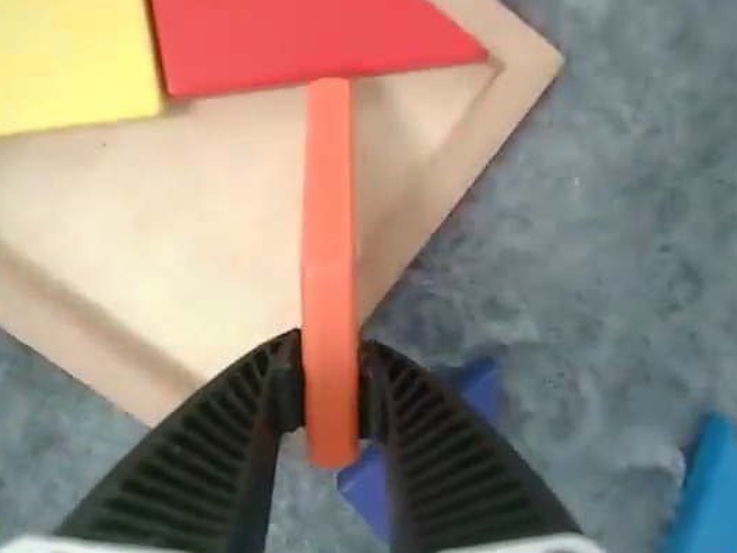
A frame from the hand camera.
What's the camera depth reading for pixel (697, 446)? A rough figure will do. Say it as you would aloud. Sixteen centimetres.
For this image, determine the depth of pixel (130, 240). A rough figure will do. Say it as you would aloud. Fourteen centimetres.
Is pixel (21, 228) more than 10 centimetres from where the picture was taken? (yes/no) Yes.
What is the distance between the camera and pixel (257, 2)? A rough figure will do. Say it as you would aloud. Thirteen centimetres.
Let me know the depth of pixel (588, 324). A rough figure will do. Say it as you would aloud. Fifteen centimetres.
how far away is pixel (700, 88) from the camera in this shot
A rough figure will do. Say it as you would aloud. Fifteen centimetres.
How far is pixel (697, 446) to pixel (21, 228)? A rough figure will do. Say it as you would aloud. Seventeen centimetres.
